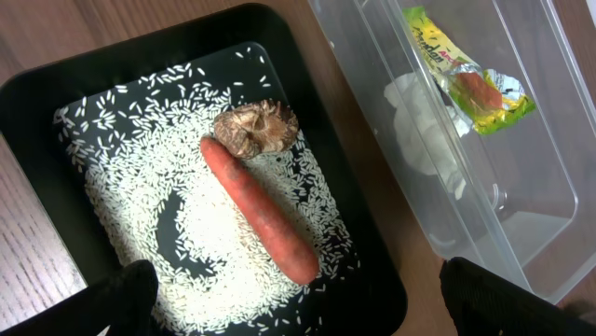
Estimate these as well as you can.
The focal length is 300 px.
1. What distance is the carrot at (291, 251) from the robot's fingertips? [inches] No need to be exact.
5 in
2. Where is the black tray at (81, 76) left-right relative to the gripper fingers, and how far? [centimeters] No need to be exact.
Left by 14 cm
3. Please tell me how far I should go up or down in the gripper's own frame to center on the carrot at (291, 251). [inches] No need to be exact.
Down by 3 in
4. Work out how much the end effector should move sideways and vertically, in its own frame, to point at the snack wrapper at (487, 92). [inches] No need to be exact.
Right by 6 in; up by 1 in
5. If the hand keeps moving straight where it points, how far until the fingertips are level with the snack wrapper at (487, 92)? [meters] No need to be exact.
0.16 m
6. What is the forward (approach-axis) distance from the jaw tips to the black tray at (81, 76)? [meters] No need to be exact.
0.13 m
